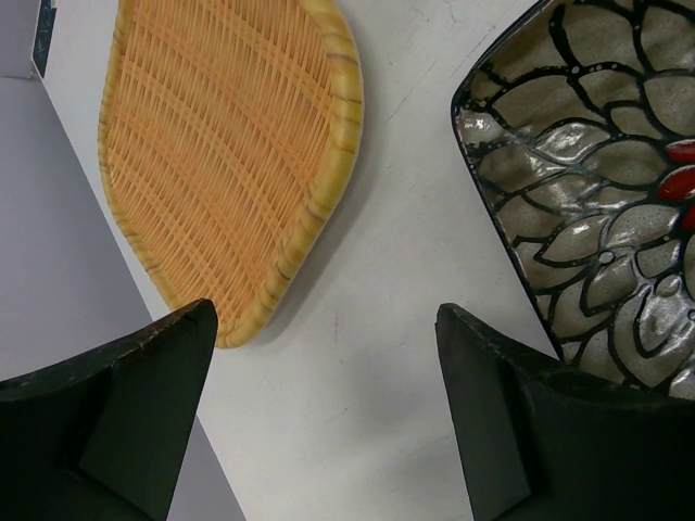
### closer one? the spot at (624, 66) / the spot at (394, 482)
The spot at (624, 66).

### Given the spot at (375, 475) and the spot at (516, 211), return the one closer to the camera.
The spot at (516, 211).

### What is the depth value of the spot at (605, 22) (meters)? A rough figure will do.
0.10 m.

### How far into the scene is the spot at (386, 369), counting from the camera (meters)? A rough figure will do.
0.20 m.

### Determine the distance from the spot at (624, 66) to the spot at (386, 369). I need it in meters. A rough figure will do.
0.14 m.

### Can you tell how far the spot at (313, 284) is from the camera (meters)? A rough figure will do.
0.22 m.

### Any idea how far the spot at (516, 211) is from the spot at (313, 284) (meters)? A rough figure will do.
0.12 m.

